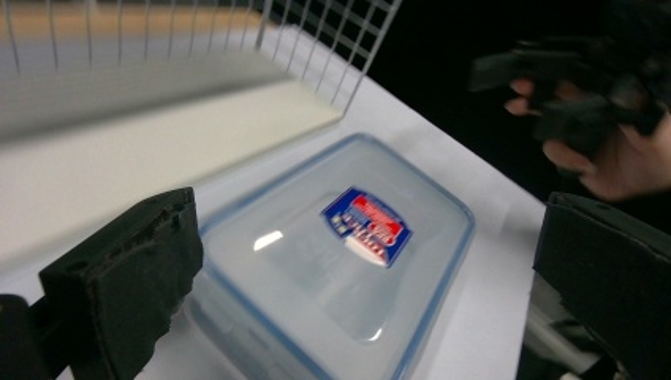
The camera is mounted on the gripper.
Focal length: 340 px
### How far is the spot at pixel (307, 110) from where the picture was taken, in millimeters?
Close to 390 millimeters.

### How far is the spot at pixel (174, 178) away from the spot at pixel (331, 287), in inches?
Close to 6.0 inches.

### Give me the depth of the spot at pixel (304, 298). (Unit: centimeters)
That's 16.2 centimeters.

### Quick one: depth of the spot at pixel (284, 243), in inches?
It's 7.1 inches away.

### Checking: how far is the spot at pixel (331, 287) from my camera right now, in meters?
Roughly 0.171 meters.

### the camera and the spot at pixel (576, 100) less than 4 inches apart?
no

